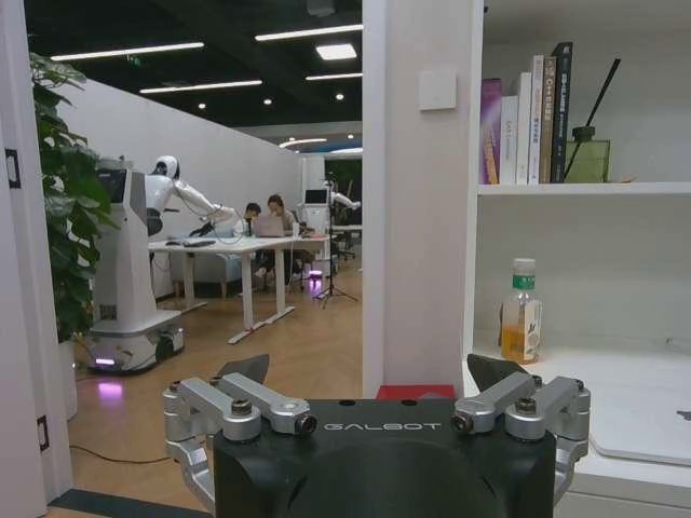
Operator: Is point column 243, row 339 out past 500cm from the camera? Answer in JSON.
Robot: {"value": false}
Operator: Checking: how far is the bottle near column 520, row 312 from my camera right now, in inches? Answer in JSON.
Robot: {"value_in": 31.8}
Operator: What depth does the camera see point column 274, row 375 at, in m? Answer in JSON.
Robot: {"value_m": 2.649}
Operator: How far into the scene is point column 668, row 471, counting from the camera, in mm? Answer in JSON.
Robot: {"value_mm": 495}
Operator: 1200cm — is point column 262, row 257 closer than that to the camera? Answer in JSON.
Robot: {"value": true}
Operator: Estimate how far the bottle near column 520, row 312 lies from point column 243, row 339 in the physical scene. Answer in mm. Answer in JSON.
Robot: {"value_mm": 2868}
